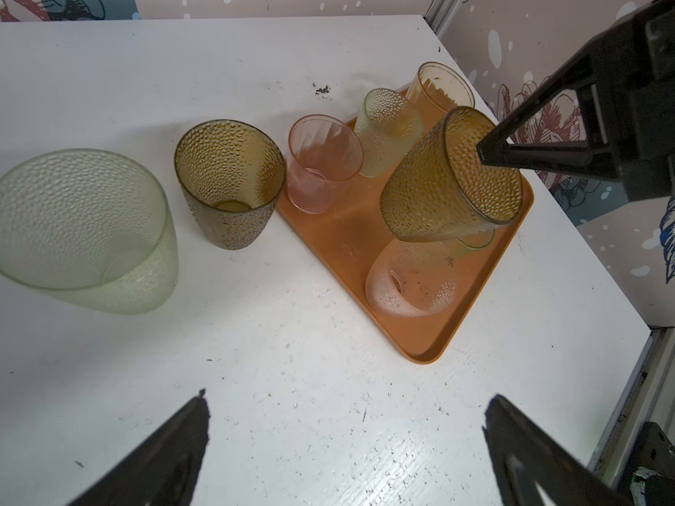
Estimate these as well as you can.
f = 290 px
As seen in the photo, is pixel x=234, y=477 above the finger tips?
no
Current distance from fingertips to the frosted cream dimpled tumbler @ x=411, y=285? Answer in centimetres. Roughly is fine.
~17 centimeters
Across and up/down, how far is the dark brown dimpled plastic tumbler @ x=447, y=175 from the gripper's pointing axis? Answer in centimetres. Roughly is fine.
6 centimeters right, 5 centimeters up
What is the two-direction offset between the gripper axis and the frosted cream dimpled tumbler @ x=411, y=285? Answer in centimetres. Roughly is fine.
6 centimeters right, 5 centimeters down
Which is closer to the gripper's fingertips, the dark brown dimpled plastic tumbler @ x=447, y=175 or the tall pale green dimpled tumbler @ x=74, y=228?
the dark brown dimpled plastic tumbler
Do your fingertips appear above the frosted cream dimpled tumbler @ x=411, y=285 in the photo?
no
